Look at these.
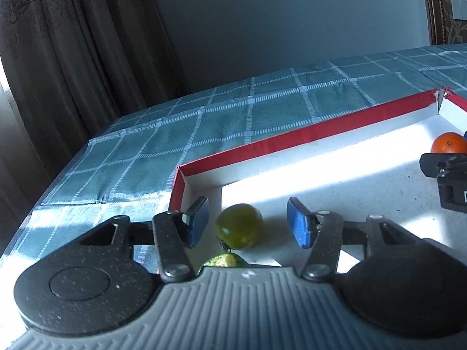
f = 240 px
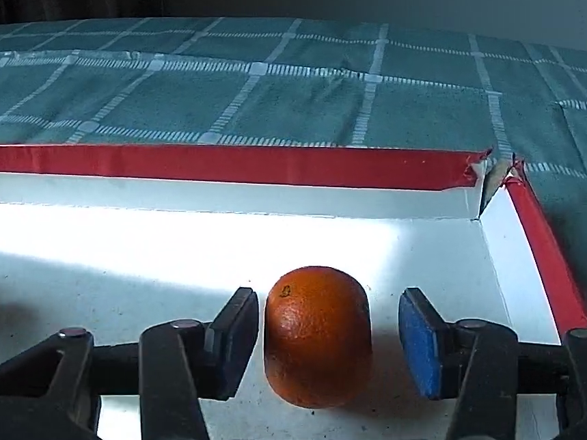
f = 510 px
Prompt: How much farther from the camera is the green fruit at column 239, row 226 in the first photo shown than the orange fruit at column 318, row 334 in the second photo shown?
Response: 3.5 cm

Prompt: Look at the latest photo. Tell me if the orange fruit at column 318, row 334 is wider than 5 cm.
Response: No

